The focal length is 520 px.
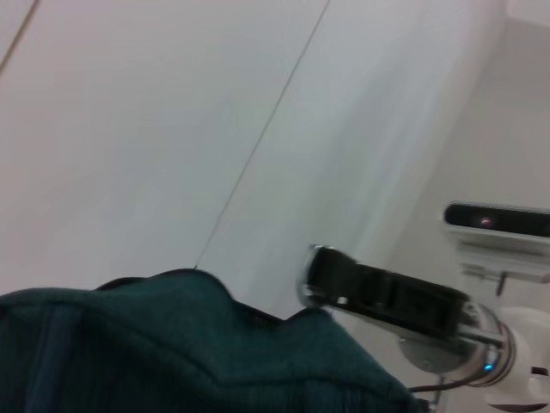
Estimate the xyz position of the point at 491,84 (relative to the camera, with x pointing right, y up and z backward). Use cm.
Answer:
(70.0, 39.0, -166.2)

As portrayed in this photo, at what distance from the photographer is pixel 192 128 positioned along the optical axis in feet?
1.946

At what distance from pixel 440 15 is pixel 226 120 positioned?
0.709 m

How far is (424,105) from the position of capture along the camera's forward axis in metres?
1.312

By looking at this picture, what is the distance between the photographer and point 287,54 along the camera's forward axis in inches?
27.48

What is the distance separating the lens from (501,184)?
5.418ft

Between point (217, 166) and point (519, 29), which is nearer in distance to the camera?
point (217, 166)

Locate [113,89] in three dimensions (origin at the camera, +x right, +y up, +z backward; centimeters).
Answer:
(-14.2, 10.9, -47.9)

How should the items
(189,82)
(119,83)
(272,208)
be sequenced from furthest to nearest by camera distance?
(272,208) → (189,82) → (119,83)

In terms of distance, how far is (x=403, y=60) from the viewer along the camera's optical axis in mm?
1060

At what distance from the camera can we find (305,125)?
823mm

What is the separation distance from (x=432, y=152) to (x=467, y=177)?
16.7 cm

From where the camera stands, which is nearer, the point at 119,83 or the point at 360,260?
the point at 119,83

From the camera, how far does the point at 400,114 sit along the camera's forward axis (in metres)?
1.193

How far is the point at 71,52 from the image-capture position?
0.430 m

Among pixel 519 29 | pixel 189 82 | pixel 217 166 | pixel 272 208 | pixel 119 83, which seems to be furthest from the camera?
pixel 519 29

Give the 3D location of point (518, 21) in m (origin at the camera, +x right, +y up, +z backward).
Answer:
(0.785, 0.592, -1.664)

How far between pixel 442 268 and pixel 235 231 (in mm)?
1083

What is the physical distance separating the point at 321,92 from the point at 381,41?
19.7cm

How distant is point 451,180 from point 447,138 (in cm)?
13.5

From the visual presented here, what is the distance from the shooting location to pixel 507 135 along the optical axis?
1647mm

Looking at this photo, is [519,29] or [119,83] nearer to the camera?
[119,83]

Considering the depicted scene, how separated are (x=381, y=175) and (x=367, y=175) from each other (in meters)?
0.104
